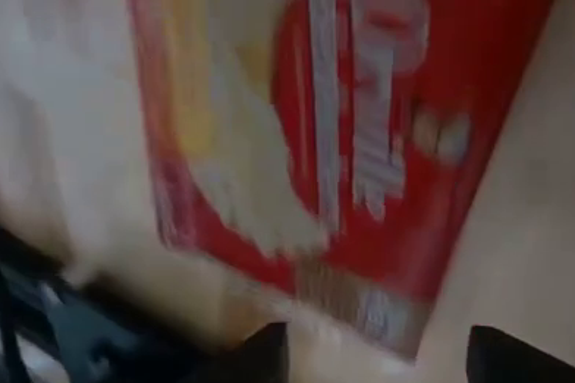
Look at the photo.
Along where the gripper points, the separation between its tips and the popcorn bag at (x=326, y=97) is 23 mm.
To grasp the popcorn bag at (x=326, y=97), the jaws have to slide left.
